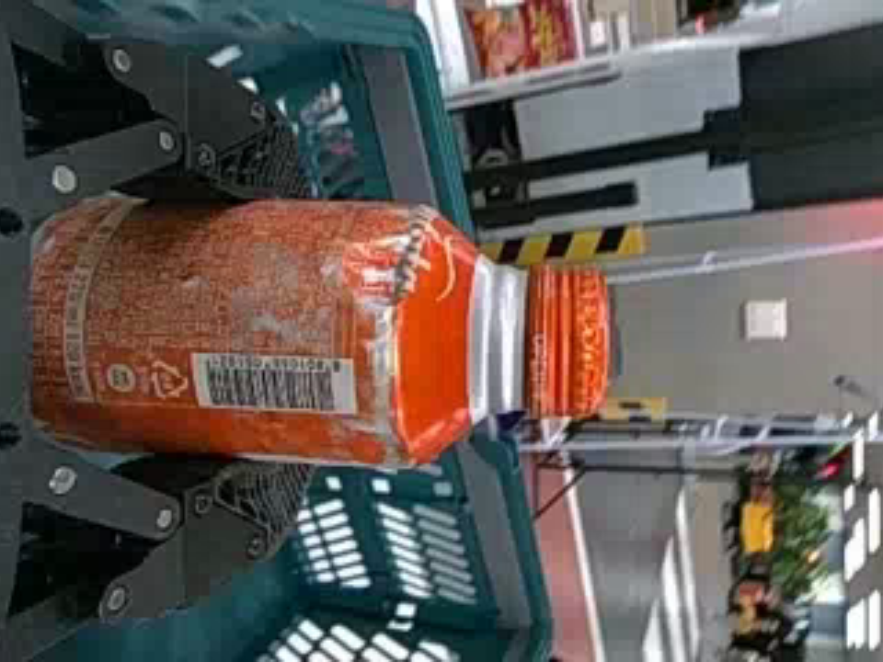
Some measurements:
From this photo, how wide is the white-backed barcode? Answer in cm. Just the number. 1.2
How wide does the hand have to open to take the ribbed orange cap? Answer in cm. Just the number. 2.1
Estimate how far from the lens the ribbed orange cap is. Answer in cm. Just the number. 14.3
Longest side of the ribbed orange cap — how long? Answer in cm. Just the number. 3.8
